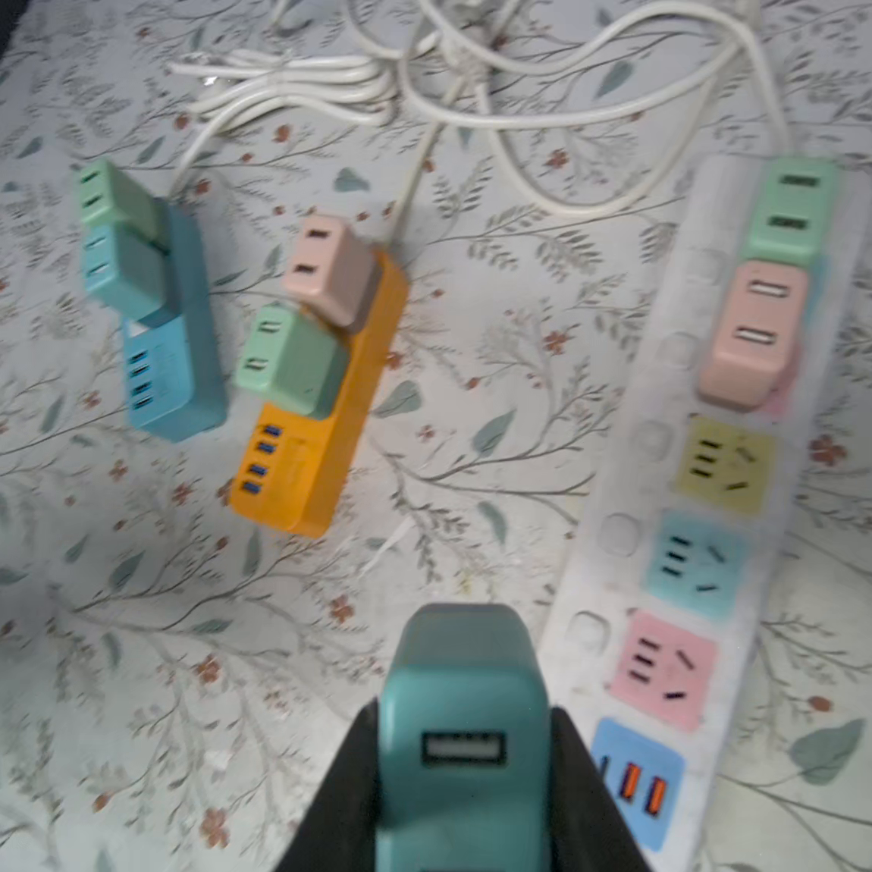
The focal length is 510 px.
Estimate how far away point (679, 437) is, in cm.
22.6
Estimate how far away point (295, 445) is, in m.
0.28
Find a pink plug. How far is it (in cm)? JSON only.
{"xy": [753, 349], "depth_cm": 18.2}
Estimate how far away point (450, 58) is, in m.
0.33
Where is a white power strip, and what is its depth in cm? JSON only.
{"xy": [672, 737], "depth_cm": 19.9}
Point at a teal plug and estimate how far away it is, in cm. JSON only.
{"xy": [465, 699], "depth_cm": 7.5}
